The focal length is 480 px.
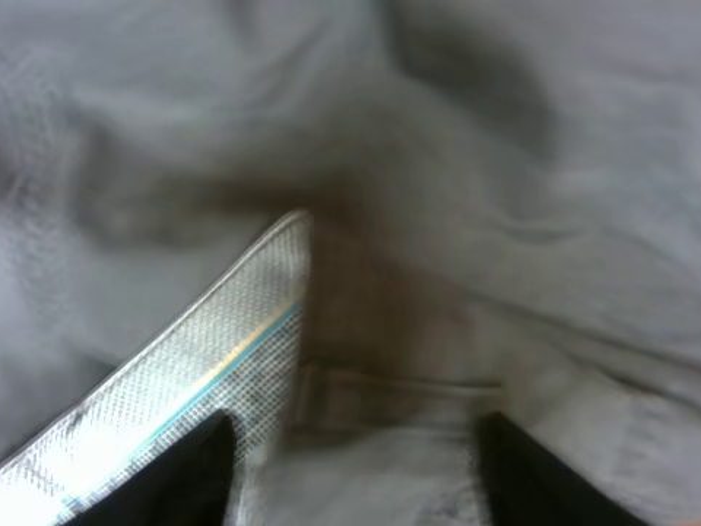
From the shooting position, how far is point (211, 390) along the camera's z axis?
5.57 inches

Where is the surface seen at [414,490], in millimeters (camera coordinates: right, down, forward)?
(27, 96, 199)

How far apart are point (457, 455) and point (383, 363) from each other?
0.052 m

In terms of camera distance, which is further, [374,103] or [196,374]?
[374,103]

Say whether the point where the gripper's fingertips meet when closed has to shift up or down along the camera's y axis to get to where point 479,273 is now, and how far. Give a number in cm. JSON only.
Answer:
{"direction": "up", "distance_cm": 3.0}

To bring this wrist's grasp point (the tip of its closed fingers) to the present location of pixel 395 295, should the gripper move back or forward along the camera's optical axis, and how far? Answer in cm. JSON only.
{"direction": "forward", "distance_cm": 8.6}

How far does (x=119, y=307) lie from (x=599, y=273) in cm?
18.6

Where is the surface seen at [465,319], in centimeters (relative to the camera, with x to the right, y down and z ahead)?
(4.4, 2.2, 18.2)

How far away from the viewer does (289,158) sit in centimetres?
17.2

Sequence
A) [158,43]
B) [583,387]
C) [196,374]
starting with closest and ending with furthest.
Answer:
[196,374] → [158,43] → [583,387]

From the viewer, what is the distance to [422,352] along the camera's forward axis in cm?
18.6

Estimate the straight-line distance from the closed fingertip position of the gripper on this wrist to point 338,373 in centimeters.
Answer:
9.3

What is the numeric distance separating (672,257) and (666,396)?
5.7 cm

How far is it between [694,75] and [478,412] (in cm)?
14.4

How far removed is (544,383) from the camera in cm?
18.6

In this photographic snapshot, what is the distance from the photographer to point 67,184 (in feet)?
0.586

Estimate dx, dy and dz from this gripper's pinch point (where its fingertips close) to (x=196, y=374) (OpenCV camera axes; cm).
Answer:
(-4.7, -0.1, 4.7)

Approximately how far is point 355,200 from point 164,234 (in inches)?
2.92

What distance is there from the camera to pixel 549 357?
0.602 feet

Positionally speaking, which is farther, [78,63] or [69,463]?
[78,63]

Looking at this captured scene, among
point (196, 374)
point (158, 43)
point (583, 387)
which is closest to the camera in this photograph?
point (196, 374)

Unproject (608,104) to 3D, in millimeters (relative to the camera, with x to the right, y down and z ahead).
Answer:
(89, -55, 161)

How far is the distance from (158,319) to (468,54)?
0.497 feet

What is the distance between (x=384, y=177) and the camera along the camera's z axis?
0.562ft

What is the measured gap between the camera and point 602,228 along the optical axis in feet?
0.560

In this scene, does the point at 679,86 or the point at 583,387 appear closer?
the point at 679,86

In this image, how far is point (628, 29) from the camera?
155 mm
